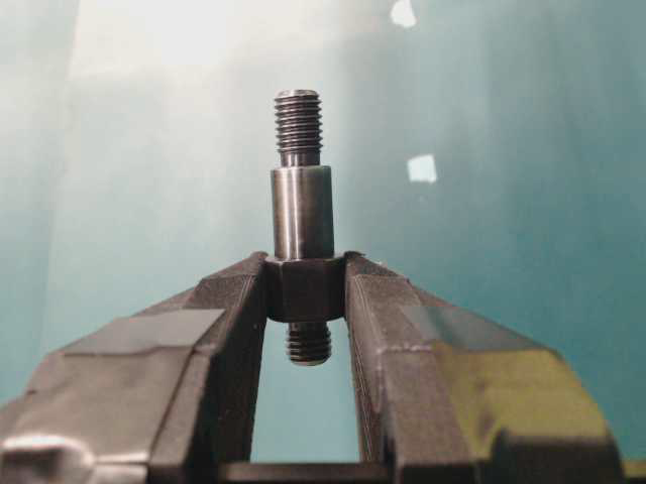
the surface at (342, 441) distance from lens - 264 mm
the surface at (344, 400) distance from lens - 269 mm
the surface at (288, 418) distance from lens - 271 mm
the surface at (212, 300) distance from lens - 112 mm
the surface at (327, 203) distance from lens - 157 mm
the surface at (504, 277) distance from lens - 273 mm
